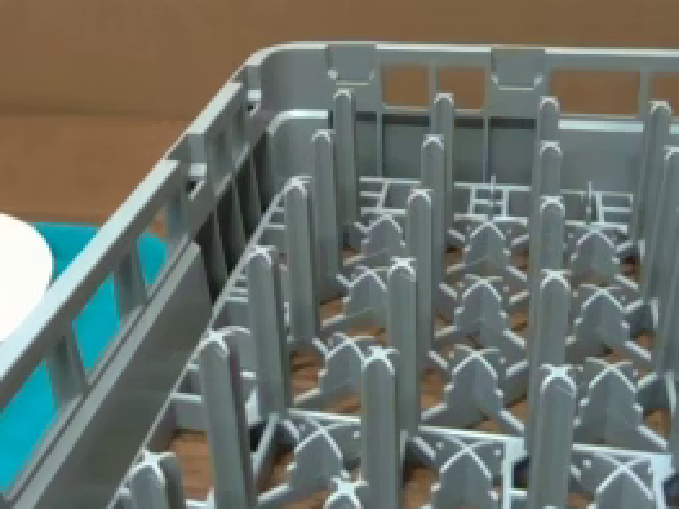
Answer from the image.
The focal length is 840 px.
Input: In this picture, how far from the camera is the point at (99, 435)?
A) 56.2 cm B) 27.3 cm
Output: B
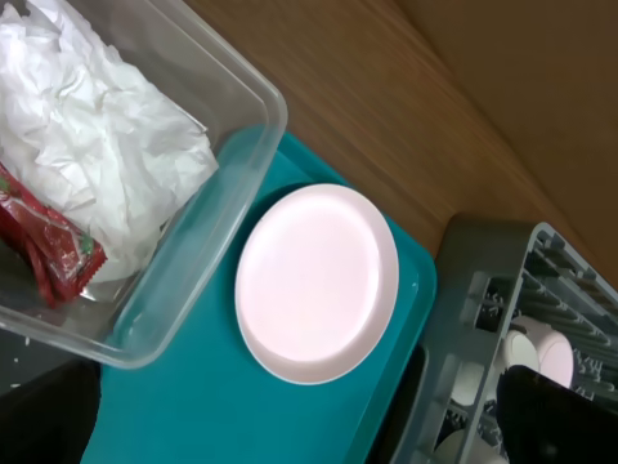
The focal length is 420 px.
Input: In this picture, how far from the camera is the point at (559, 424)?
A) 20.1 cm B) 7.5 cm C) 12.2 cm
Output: B
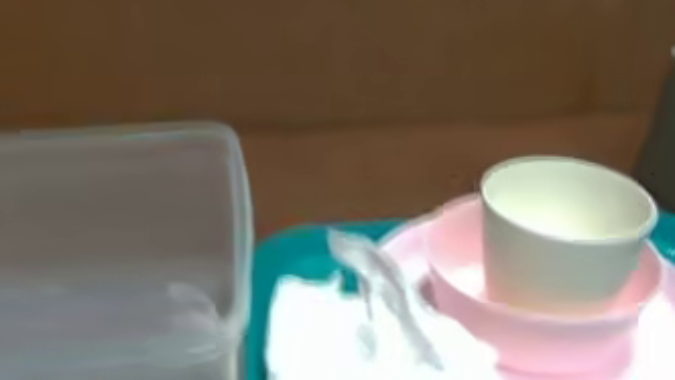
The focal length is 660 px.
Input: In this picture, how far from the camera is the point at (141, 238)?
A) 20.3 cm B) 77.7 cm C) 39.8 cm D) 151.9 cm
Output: C
